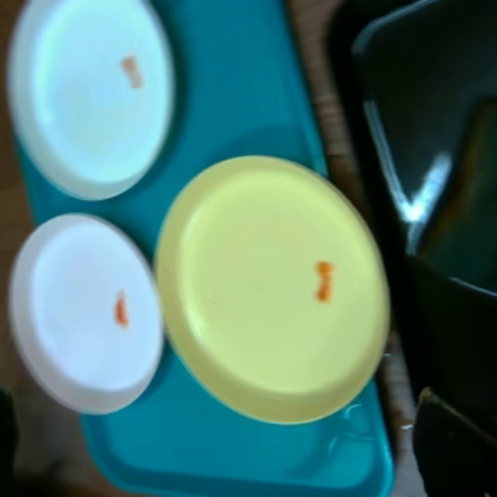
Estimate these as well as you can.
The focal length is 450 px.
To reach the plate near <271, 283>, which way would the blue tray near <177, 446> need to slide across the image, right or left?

right

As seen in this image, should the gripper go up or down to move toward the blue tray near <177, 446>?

down

